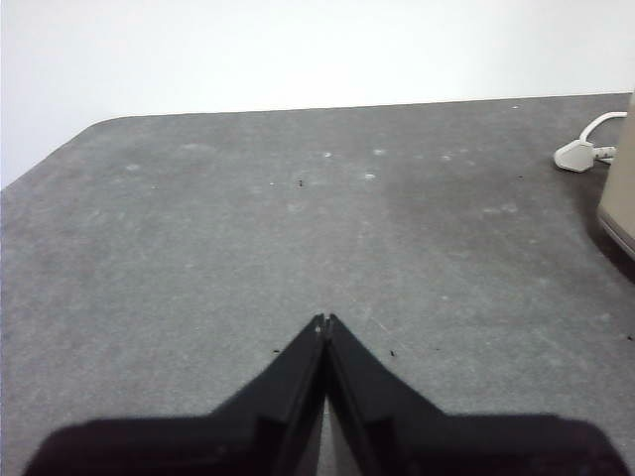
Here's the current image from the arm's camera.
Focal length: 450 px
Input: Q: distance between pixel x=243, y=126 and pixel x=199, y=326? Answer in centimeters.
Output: Straight line: 43.6 cm.
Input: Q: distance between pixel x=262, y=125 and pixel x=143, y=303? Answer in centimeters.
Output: Straight line: 41.0 cm.
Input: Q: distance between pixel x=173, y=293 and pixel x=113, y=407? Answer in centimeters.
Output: Straight line: 10.2 cm.
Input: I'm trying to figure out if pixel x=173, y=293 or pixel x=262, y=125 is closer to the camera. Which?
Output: The nearer one is pixel x=173, y=293.
